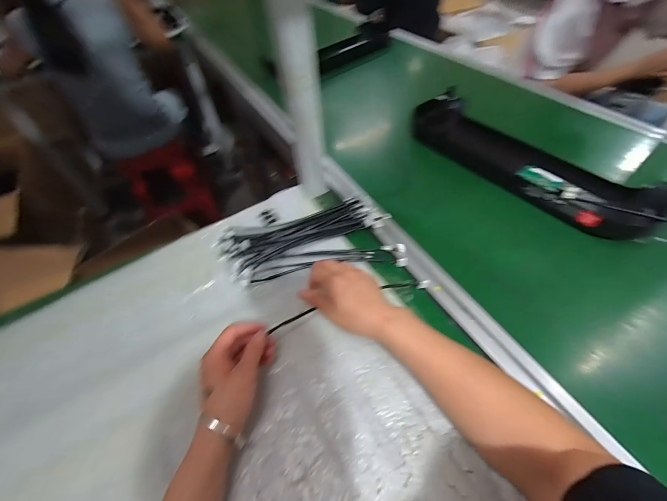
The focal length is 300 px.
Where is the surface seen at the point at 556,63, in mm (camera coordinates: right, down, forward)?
(714, -599, 958)

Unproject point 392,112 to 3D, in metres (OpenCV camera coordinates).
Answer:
(0.262, -0.613, 1.333)

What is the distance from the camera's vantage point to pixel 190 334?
426 mm

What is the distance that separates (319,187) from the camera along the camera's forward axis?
562 millimetres

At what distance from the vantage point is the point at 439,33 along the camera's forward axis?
5.865ft

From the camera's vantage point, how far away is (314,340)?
394mm

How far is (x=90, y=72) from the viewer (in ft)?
3.403

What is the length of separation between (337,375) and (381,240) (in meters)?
0.234

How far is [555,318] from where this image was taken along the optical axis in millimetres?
513

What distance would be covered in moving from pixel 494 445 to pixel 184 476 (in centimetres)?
28.2

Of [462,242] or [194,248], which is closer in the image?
[194,248]

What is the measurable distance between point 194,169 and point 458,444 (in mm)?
1781

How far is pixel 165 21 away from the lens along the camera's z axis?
4.284 feet

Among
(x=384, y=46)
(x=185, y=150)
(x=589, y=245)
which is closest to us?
(x=589, y=245)

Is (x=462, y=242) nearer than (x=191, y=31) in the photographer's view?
Yes

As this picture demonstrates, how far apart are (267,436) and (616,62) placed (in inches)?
67.64

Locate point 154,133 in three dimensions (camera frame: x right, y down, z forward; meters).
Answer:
(-0.839, -0.545, 1.402)

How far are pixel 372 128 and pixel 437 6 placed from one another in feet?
3.081

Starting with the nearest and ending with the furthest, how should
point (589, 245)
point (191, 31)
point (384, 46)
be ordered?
1. point (589, 245)
2. point (384, 46)
3. point (191, 31)

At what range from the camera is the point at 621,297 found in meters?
0.477

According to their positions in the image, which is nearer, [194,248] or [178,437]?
[178,437]

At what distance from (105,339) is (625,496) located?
1.816ft

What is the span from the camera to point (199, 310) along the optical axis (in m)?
0.442
